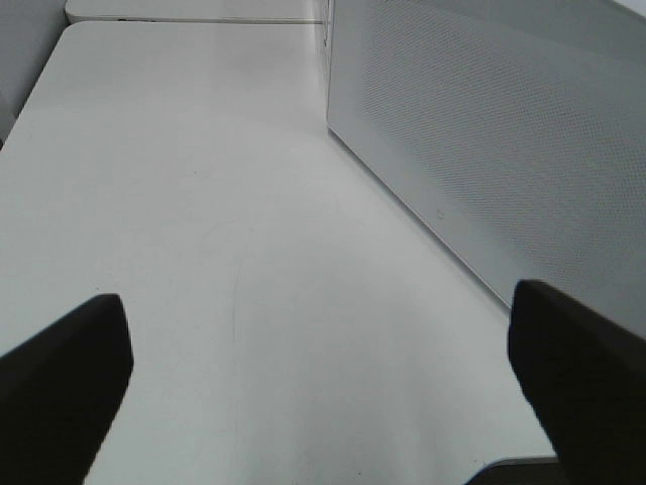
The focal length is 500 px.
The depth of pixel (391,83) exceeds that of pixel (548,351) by 30.9cm.
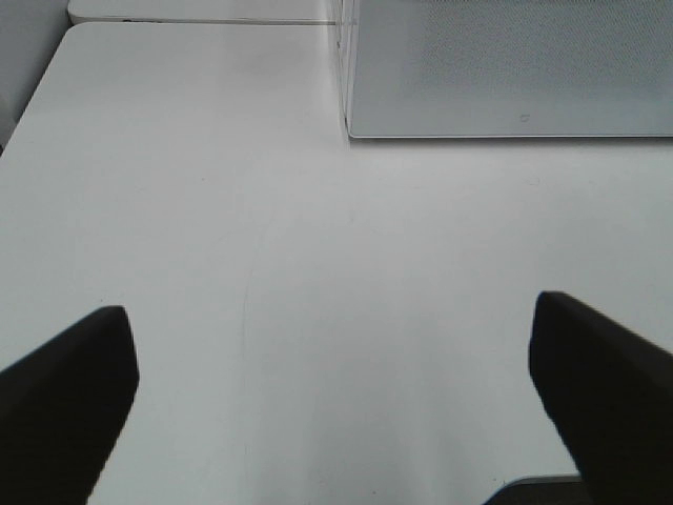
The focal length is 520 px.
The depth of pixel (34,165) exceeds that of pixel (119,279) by 7.8cm.
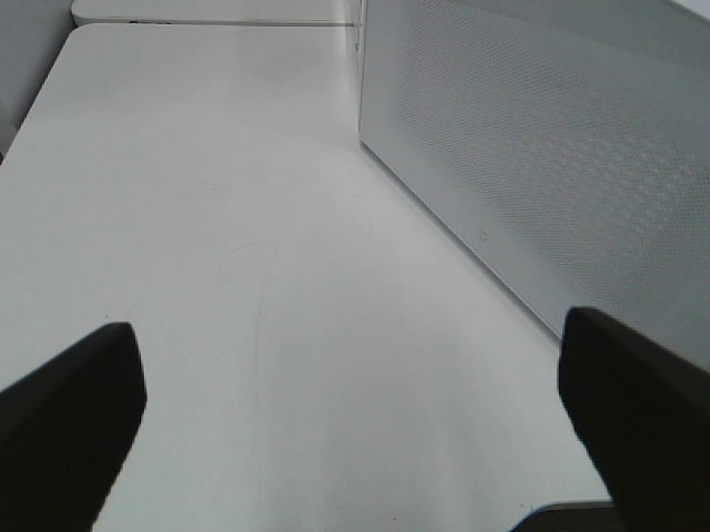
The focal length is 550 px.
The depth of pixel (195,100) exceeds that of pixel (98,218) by 11.5cm.
